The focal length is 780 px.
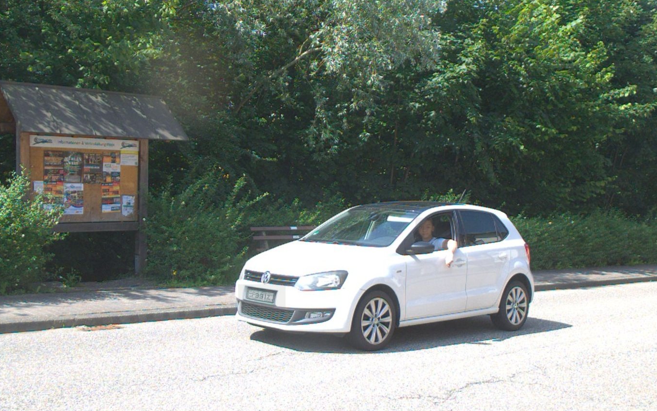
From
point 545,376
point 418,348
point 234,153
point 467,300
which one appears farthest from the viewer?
point 234,153

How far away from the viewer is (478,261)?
861cm

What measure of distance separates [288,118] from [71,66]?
6.95m

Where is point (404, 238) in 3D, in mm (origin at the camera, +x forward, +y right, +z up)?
(10072, 981, -406)

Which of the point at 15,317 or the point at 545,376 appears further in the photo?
the point at 15,317

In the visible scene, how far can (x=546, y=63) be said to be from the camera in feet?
57.3

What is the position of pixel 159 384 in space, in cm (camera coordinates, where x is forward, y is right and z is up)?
(586, -128, -129)

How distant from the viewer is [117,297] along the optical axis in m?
9.87

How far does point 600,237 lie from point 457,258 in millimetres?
11623

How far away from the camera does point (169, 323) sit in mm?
8817

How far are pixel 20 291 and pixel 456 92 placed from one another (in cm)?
997

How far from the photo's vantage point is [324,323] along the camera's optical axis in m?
7.77

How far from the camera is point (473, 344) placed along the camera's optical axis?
8160 millimetres

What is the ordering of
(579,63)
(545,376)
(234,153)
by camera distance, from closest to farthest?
(545,376)
(234,153)
(579,63)

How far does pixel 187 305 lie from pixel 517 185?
12.8m

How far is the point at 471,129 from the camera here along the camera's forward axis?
17017 millimetres

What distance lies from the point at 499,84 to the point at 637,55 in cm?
538

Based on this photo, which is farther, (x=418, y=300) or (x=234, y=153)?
(x=234, y=153)

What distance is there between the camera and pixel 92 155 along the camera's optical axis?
11.3 m

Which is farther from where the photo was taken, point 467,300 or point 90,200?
point 90,200

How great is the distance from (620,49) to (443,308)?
1487 cm

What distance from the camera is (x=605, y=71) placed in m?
19.5

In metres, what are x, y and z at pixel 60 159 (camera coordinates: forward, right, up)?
(11.01, -3.80, 0.62)
